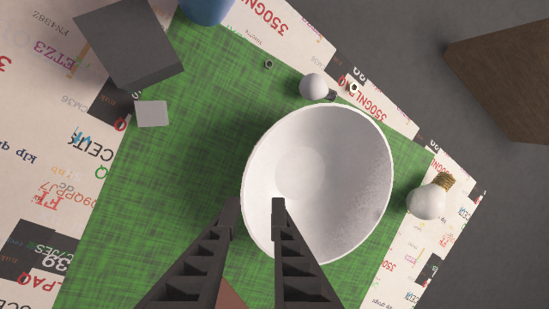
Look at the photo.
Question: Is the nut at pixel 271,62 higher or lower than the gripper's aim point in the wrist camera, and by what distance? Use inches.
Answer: 2.9 up

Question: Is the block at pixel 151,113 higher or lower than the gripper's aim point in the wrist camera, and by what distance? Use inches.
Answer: 1.0 up

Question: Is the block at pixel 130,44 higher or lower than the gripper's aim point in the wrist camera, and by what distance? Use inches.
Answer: 3.3 up

